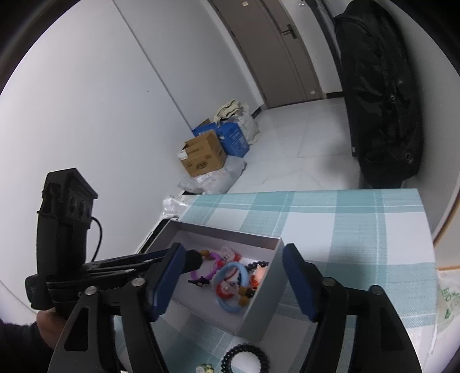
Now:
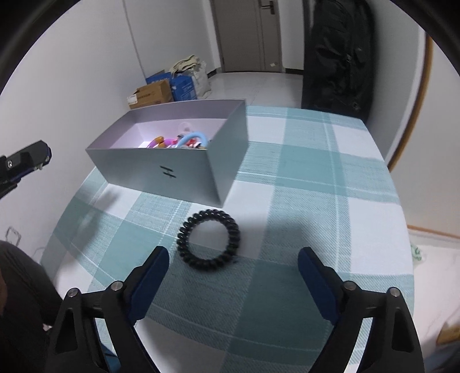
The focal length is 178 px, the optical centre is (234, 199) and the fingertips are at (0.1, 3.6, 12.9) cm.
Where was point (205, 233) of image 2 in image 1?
[243, 360]
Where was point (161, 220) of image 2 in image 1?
[210, 342]
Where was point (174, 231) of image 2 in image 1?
[220, 353]
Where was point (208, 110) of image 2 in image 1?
[246, 240]
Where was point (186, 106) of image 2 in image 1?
[226, 231]
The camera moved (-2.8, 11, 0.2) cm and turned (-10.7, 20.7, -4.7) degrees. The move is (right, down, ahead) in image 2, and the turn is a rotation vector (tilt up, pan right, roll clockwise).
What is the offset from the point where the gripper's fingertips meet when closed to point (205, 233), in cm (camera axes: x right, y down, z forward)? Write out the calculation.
Match in image 1: (243, 360)
Lens distortion: too large to triangulate
Estimated depth ≈ 14.3 cm
Right of the camera = (x - centre x) × depth / focal length = (205 - 234) × 14.3 / 178 = -2.3 cm
Down from the camera = (y - centre y) × depth / focal length = (233 - 199) × 14.3 / 178 = 2.7 cm
Offset = (right, down, depth) - fingertips = (-2.3, 2.7, 14.3) - (0.1, 3.6, 12.9) = (-2.4, -0.9, 1.4) cm
If I closed now, would that point be between the fingertips? no
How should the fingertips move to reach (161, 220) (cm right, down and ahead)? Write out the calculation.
Match in image 1: (210, 342)
Lens distortion: too large to triangulate
Estimated depth ≈ 15.6 cm
Right of the camera ≈ -6.8 cm
Down from the camera ≈ 2.0 cm
Offset = (right, down, depth) - fingertips = (-6.8, 2.0, 15.6) - (0.1, 3.6, 12.9) = (-6.9, -1.6, 2.7) cm
If I closed now, would that point be between the fingertips? no
